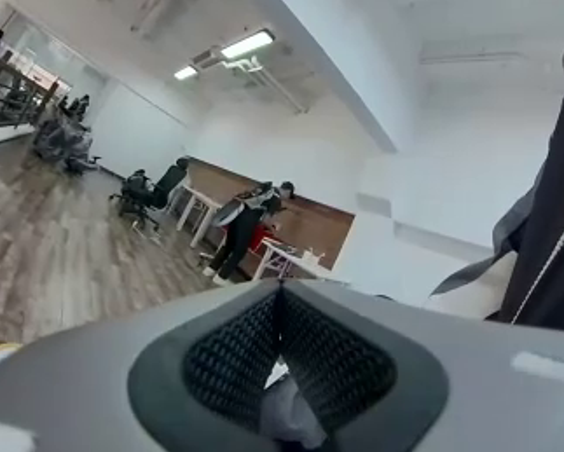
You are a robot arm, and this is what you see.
**From where the camera is, is pixel column 367, row 44 the more distant one compared to pixel column 344, row 128? Return a boolean.**
False

**Give me the range from the camera to pixel column 322, row 269.**
8.7 ft.

**What's the range from the camera to pixel column 418, row 281?**
7.6 ft.

**hey which is further back, pixel column 467, row 70 or pixel column 131, row 136**
Pixel column 131, row 136.

**How far away from the viewer does pixel column 55, row 187 sit?**
8.8 ft.

